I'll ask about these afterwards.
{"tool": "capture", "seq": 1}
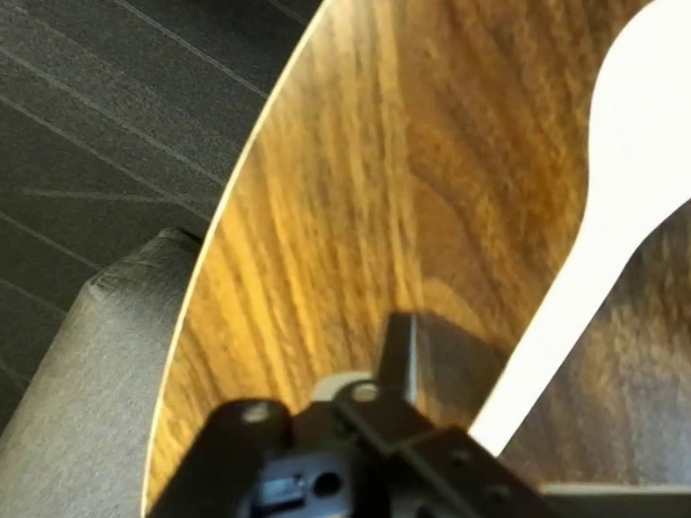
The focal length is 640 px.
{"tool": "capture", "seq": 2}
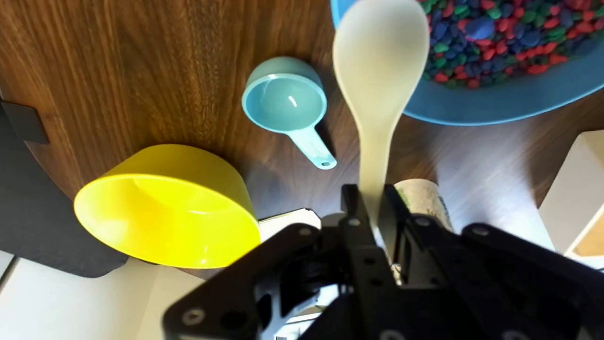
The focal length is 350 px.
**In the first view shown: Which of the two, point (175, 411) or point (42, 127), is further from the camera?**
point (42, 127)

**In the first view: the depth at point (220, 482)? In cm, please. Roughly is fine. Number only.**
10

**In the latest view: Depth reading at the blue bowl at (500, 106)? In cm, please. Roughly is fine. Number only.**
22

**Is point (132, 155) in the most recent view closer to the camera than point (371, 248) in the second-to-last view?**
no

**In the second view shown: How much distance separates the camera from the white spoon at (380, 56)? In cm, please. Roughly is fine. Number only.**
13

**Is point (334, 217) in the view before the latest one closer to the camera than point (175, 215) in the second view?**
yes

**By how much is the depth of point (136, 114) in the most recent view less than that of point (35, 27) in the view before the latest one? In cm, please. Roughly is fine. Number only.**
93

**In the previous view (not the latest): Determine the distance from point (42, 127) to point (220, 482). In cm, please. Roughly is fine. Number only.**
136

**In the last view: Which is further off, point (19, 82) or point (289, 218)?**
point (289, 218)

